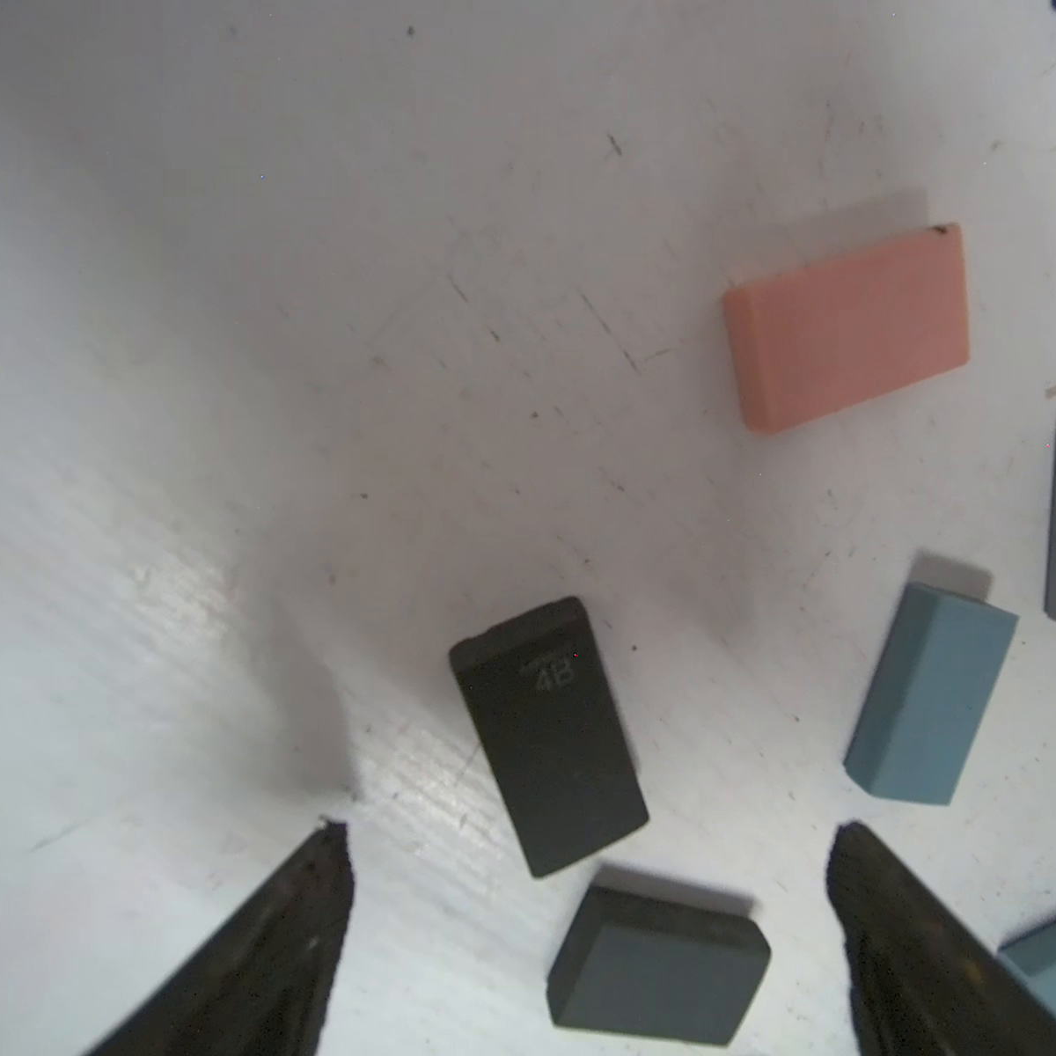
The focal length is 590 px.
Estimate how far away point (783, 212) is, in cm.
10.8
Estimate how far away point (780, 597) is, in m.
0.125
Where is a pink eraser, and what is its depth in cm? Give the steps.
Location: (846, 324)
Edge pixels: (734, 367), (966, 285)
Span in pixels = √((966 − 734)² + (367 − 285)²) = 246 px
Physical span ≈ 4.6 cm
Depth = focal length × physical span / span in pixels = 590 × 4.6 / 246 = 11.0 cm
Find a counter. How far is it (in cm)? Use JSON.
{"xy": [105, 364], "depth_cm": 8.6}
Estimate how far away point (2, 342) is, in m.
0.082
